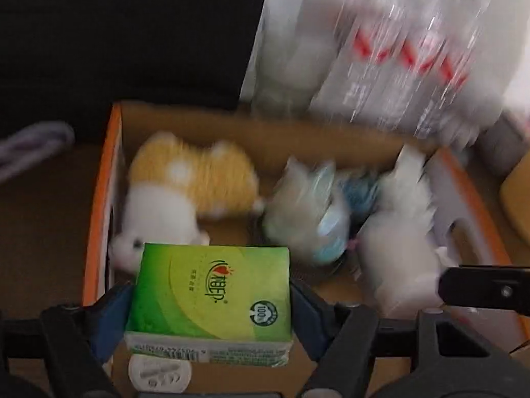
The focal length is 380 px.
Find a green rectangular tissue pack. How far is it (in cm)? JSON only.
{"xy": [211, 296], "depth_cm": 13.9}
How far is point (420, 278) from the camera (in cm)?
26.3
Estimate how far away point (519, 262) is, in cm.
35.9
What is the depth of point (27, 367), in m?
0.207
